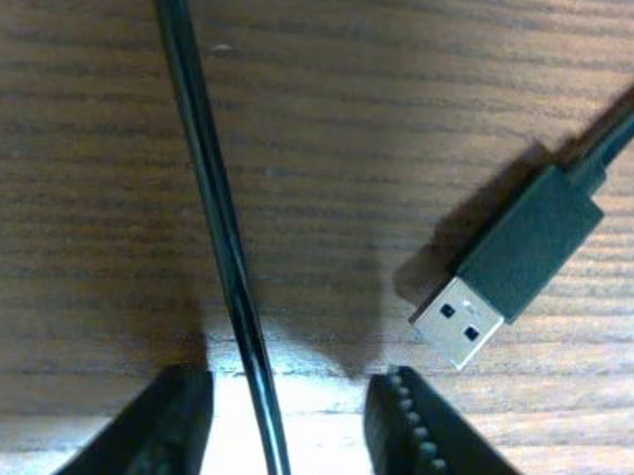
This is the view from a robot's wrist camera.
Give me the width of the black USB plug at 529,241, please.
roughly 1.4 cm
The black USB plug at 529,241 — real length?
roughly 3.9 cm
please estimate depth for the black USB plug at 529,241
roughly 9.7 cm
